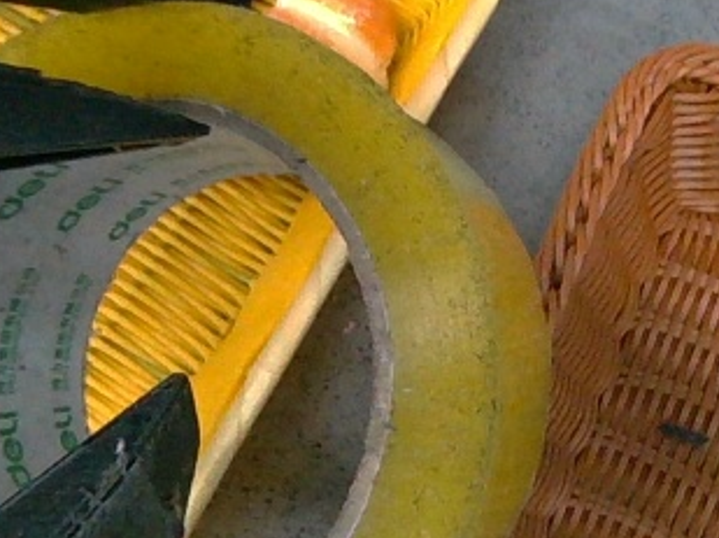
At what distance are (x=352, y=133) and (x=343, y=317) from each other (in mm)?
218

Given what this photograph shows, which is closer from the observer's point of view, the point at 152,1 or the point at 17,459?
the point at 152,1

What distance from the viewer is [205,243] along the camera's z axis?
0.347 m

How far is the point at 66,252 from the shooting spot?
0.171 metres

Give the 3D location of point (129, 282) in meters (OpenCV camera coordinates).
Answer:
(-0.080, 0.004, 0.344)

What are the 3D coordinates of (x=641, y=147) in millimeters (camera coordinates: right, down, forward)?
(92, -40, 293)

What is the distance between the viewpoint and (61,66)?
14.3cm

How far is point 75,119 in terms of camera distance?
12.3cm

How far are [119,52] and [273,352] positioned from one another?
0.462 ft

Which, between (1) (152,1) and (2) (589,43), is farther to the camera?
(2) (589,43)

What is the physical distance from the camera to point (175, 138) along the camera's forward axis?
0.445ft

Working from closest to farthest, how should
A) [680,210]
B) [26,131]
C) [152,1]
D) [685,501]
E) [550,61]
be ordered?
[26,131] → [152,1] → [685,501] → [680,210] → [550,61]

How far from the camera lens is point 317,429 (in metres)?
0.326

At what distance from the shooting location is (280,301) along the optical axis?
0.941 ft

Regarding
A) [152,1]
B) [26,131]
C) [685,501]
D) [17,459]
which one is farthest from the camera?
[685,501]

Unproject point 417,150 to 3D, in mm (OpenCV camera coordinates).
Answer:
(8, -16, 123)

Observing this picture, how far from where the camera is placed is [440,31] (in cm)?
32.4

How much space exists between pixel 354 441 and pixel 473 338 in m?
0.213

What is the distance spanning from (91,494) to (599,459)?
0.246m

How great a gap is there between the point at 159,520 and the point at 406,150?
0.180 ft

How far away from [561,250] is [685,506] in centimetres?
9.6

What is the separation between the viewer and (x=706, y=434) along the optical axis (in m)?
0.301

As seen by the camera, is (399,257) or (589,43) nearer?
(399,257)
